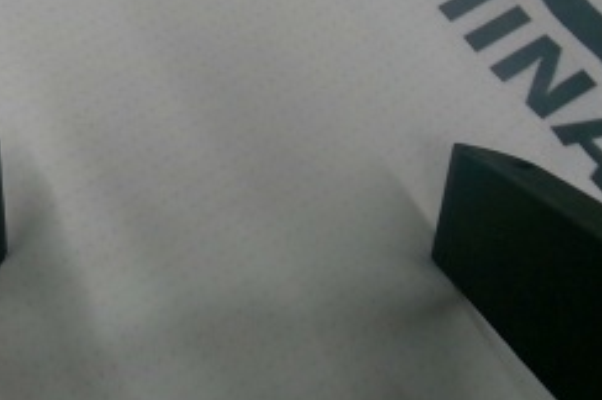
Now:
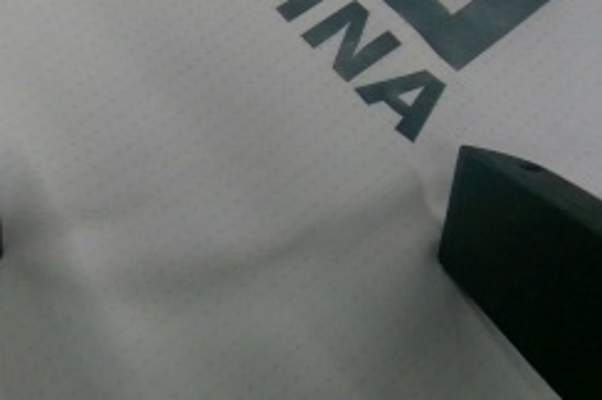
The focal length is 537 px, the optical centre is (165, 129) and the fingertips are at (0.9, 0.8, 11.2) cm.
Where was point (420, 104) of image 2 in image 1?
out of view
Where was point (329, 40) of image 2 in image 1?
[520, 75]
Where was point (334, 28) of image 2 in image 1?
[524, 62]
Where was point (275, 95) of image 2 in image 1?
[466, 128]
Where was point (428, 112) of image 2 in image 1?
out of view
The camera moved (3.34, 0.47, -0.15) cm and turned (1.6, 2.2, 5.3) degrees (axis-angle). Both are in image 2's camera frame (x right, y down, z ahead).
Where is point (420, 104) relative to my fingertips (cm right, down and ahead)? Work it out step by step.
Match in image 1: out of view, so can't triangulate
Estimated depth ≈ 12.0 cm
Right of the camera = (x − centre x) × depth ÷ focal length = (420 − 165) × 12.0 ÷ 537 = 5.7 cm
Down from the camera = (y − centre y) × depth ÷ focal length = (104 − 129) × 12.0 ÷ 537 = -0.6 cm
From the fingertips = (right, down, depth) − fingertips = (5.7, -0.6, 12.0) − (0.9, 0.8, 11.2) = (4.8, -1.4, 0.8) cm
Is that point where the fingertips would close? maybe
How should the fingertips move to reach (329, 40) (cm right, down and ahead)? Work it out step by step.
Match in image 1: (520, 75)
Lens distortion: small
With the camera's turn undone = (520, 75) rotated by (-1.6, -2.2, -5.3) degrees = (484, 60)
Shift in x = 484 − 329 = 155 px
Pixels from centre = 484 − 165 = 319 px
Depth = (focal length × move right − pixels from centre × move ahead) ÷ shift = (537 × 3.34 − 319 × (-0.15)) ÷ 155 = (1793.58 − (-47.85)) ÷ 155 = 1841.43 ÷ 155 = 11.9 cm
Right of the camera = (x − centre x) × depth ÷ focal length = (329 − 165) × 11.9 ÷ 537 = 3.6 cm
Down from the camera = (y − centre y) × depth ÷ focal length = (40 − 129) × 11.9 ÷ 537 = -2.0 cm
From the fingertips = (right, down, depth) − fingertips = (3.6, -2.0, 11.9) − (0.9, 0.8, 11.2) = (2.7, -2.8, 0.7) cm
Is that point where the fingertips would close? no
